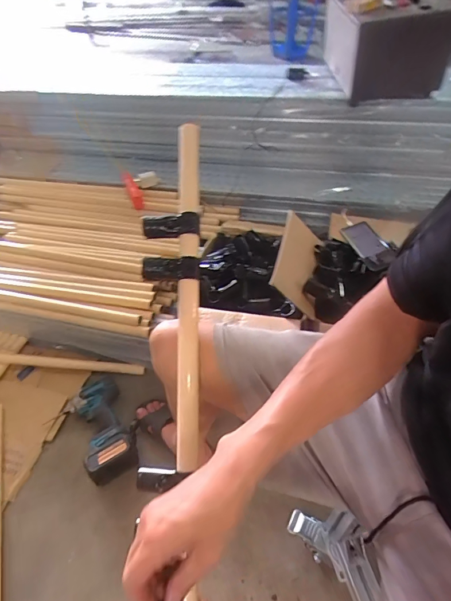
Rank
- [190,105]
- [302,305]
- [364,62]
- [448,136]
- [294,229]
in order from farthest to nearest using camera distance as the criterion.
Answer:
[190,105] > [448,136] > [364,62] > [294,229] > [302,305]

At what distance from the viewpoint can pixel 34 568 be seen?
2.504ft

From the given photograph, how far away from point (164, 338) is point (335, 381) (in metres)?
0.253

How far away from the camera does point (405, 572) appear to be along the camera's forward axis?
364mm

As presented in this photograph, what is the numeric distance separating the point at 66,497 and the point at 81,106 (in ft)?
4.103

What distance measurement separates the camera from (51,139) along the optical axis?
4.697ft

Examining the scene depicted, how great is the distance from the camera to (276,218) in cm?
129.3

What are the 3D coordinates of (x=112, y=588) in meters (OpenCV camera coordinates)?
(-0.230, 0.588, 0.760)

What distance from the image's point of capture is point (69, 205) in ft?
4.462

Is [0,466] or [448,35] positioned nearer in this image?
[0,466]

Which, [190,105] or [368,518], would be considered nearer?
[368,518]

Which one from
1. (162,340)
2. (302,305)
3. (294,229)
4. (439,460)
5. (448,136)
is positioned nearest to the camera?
(439,460)

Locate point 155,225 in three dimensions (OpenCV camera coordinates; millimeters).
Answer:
(-100, -106, 528)

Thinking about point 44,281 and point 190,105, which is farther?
point 190,105

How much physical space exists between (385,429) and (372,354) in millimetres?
102

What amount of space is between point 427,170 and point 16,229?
138.9 cm

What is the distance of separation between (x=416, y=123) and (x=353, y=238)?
1.866 feet

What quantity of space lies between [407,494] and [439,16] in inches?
49.38

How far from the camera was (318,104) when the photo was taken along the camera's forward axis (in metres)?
1.236

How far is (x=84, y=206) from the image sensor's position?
1354 mm

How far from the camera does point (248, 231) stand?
1082 millimetres

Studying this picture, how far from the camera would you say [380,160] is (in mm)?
1263

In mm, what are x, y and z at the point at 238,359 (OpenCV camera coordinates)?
(17, 79, 498)
